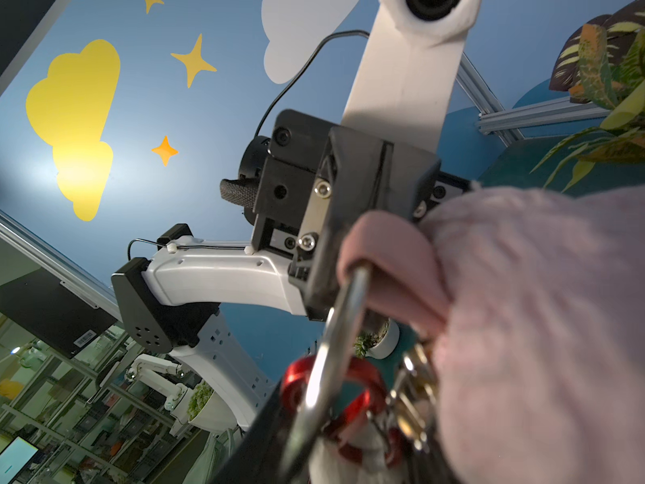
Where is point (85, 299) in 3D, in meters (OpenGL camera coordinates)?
(-0.678, -0.152, -0.848)

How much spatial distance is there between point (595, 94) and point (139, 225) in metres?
0.901

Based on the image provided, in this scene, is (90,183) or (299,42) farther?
(90,183)

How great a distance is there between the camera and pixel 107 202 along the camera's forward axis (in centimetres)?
74.2

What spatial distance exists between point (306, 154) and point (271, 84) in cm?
65.1

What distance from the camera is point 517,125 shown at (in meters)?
0.570

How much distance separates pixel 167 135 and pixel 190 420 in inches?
30.81

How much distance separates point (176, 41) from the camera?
650 millimetres

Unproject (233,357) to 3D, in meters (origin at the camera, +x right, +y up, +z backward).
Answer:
(-0.127, -0.155, -0.415)

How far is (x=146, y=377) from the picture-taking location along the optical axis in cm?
134.8

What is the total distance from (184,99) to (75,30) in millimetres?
258

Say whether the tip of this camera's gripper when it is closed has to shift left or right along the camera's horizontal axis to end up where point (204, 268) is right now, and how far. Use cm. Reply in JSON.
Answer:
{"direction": "left", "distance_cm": 13.3}

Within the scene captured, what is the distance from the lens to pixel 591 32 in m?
0.184

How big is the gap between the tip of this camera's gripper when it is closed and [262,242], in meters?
0.091

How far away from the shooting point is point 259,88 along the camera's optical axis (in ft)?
2.226

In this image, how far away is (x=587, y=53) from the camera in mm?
191

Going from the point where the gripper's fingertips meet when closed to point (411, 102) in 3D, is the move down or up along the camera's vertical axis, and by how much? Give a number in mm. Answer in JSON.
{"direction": "up", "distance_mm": 104}

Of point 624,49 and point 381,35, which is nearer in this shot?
point 381,35

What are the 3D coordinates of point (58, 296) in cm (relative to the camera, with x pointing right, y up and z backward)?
(-72.2, -13.7, -81.5)

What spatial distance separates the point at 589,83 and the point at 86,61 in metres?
0.936

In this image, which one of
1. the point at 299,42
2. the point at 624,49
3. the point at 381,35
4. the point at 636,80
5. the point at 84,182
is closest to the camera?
the point at 381,35

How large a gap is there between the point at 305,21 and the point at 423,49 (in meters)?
0.688

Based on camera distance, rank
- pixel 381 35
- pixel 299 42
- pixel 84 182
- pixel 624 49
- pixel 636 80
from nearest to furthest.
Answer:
pixel 381 35 < pixel 636 80 < pixel 624 49 < pixel 299 42 < pixel 84 182

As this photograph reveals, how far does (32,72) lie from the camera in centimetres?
66.2

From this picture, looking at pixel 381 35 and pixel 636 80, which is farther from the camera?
pixel 636 80

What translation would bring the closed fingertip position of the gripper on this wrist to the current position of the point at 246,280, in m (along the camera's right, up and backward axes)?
(-0.088, 0.011, -0.186)

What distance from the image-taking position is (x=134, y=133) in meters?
0.699
